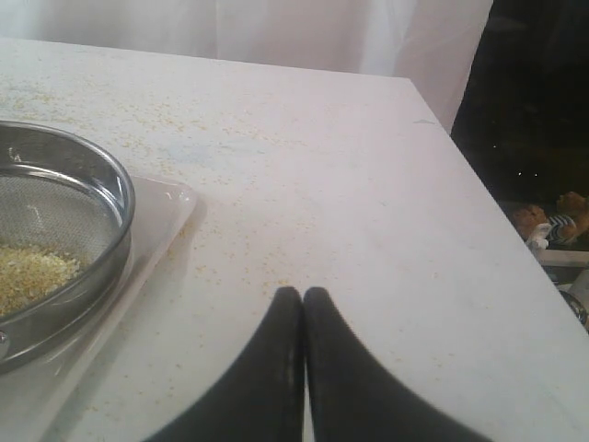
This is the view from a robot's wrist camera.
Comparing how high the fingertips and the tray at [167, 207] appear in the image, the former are lower.
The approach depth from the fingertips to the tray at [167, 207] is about 264mm.
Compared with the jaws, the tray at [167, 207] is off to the left.
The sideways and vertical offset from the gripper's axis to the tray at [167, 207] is 107mm to the left and 67mm down.
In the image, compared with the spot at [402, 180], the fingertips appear lower.
